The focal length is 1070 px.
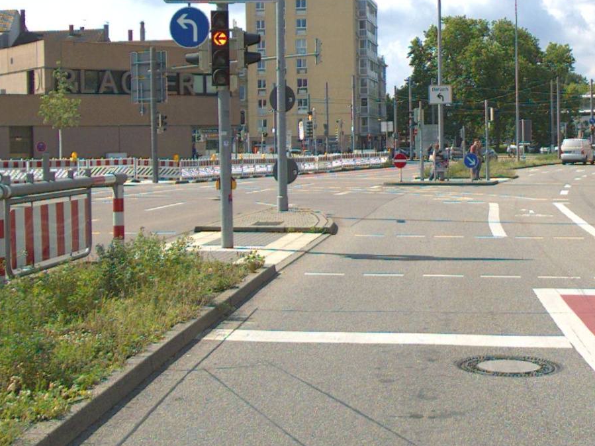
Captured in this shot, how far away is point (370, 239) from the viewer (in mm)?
18291

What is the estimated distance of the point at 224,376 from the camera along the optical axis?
7.18m

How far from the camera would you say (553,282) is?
12139 millimetres

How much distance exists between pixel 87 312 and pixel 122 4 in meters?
7.98

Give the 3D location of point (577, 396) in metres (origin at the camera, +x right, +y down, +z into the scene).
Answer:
(1.73, 1.03, 6.56)

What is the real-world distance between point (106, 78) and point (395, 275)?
53.8 m

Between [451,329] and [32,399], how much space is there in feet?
13.8

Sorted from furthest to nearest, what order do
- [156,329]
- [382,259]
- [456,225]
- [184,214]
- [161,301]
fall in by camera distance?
[184,214], [456,225], [382,259], [161,301], [156,329]

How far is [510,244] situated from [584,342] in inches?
346

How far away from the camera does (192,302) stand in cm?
953

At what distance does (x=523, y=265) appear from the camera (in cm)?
1407

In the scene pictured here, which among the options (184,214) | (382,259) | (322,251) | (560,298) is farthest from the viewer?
(184,214)

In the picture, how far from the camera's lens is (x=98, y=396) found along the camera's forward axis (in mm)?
6125

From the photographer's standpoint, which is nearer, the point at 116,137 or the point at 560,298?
the point at 560,298

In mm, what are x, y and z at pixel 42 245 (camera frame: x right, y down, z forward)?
(-2337, 186, 10210)

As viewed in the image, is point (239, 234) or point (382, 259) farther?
point (239, 234)

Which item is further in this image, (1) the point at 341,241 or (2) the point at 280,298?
(1) the point at 341,241

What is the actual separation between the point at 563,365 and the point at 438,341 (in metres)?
1.19

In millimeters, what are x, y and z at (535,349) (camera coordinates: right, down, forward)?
(1817, 929, 8110)

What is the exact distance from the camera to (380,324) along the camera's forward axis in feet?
30.5

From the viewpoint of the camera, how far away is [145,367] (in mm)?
7115

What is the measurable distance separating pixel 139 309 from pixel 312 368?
178cm

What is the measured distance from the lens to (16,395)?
5.87 metres
